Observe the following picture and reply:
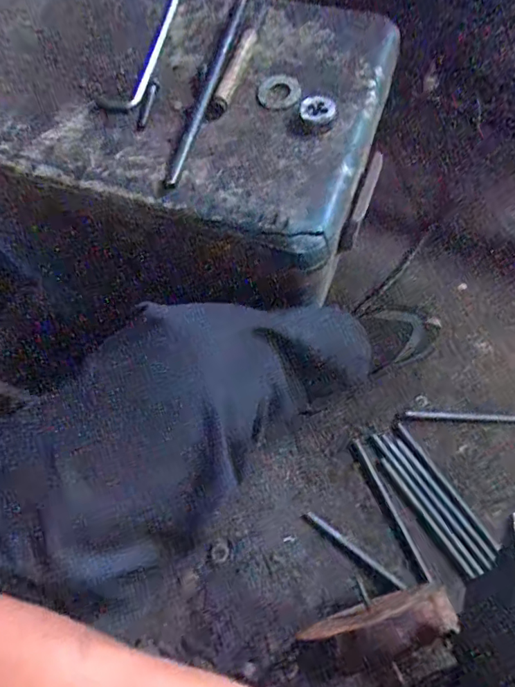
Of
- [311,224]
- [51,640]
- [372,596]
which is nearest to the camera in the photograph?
[51,640]

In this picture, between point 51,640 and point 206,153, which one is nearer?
point 51,640

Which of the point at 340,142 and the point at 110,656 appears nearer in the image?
the point at 110,656

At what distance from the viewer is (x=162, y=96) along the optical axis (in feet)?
1.55

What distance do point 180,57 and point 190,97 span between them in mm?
53

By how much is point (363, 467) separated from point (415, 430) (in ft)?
0.33

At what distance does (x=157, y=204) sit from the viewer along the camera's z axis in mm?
432

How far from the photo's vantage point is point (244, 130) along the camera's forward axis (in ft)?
1.50

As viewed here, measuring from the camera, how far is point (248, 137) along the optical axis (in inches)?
17.85

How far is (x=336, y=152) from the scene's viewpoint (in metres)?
0.44

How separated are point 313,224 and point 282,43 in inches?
8.67

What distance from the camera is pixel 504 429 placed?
0.73m

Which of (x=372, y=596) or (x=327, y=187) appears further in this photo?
(x=372, y=596)

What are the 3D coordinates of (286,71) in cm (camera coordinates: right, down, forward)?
(3.0, -27.5, 48.1)

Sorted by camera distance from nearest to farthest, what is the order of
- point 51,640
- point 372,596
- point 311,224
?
point 51,640
point 311,224
point 372,596

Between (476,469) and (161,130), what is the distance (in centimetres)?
62.9

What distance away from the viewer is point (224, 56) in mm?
476

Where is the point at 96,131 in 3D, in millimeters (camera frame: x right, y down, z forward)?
(-155, -205, 458)

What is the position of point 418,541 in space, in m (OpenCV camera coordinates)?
(0.229, 0.281, 0.675)

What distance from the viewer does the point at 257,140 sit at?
0.45m

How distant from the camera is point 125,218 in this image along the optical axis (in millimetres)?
441

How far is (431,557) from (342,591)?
5.25 inches

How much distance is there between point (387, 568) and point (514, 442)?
274mm
